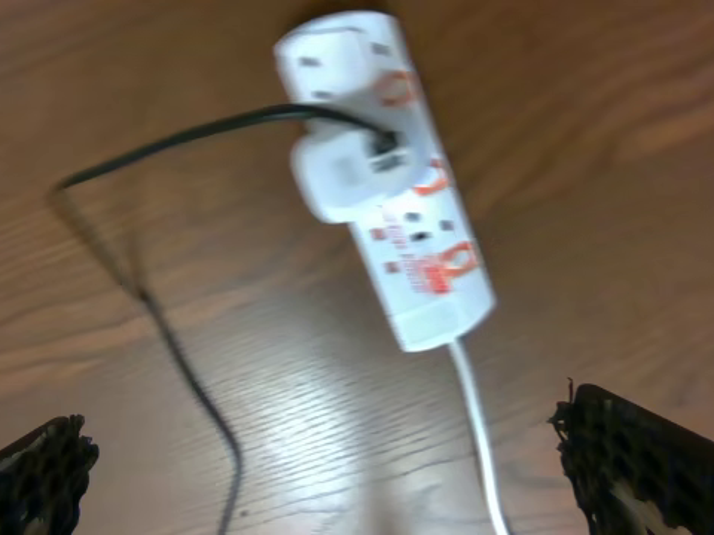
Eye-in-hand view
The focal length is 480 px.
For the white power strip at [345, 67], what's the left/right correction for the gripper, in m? 0.021 metres to the right.
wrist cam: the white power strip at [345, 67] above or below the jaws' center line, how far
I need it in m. 0.060 metres up.
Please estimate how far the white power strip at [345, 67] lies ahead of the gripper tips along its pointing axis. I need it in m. Roughly 0.222 metres.
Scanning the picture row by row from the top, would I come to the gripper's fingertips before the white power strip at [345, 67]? No.
